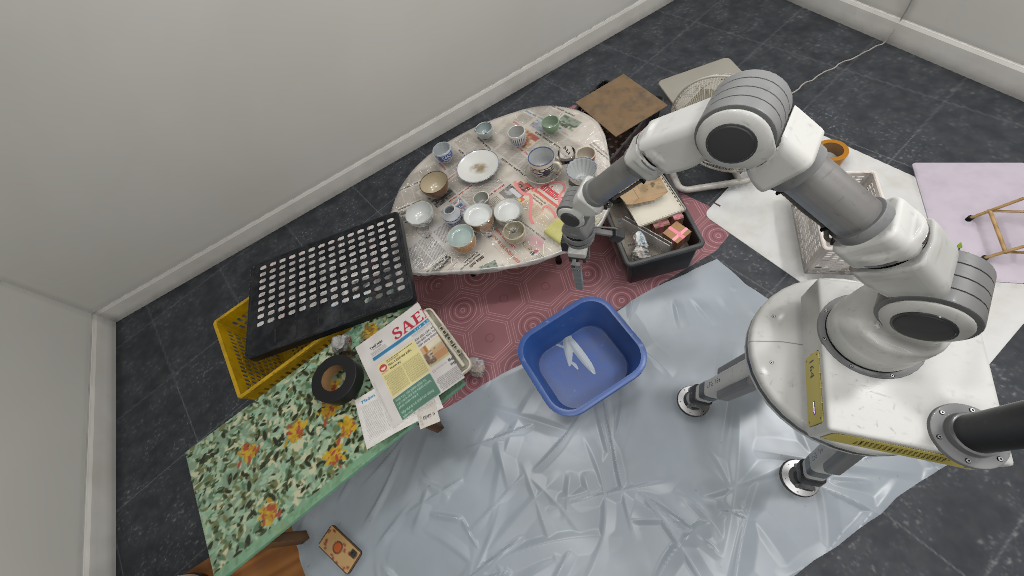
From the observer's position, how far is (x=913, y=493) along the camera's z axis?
1.08m

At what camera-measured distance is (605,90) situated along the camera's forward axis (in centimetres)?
183.5

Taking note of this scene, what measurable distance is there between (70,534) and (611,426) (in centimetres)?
188.5

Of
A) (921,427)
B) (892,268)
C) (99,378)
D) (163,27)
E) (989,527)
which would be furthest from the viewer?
(99,378)

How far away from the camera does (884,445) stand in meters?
0.61

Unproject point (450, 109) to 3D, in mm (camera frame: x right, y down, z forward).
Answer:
(-320, -928, 2091)

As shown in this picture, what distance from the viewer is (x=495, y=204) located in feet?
4.79

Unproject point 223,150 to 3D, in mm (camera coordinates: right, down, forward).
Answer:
(-1225, -584, 1708)

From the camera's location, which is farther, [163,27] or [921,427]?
[163,27]

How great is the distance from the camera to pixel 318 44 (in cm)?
160.3

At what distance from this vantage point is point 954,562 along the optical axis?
100.3 cm

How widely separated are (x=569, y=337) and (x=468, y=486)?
60.8 centimetres

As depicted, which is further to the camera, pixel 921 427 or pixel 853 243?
pixel 921 427

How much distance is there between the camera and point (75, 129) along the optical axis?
1.42m

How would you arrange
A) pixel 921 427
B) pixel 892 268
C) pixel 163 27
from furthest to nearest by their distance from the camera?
pixel 163 27, pixel 921 427, pixel 892 268

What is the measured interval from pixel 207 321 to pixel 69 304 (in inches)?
24.11

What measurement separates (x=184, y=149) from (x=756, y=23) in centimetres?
273.4

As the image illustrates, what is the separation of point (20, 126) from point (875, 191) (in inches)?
112.59

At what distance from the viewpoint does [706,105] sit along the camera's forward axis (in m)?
0.50

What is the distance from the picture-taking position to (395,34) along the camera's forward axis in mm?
1715

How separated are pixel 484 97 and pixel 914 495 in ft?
7.38

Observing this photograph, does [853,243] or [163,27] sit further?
[163,27]

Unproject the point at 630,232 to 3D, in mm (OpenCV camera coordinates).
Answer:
(445, -209, 1512)
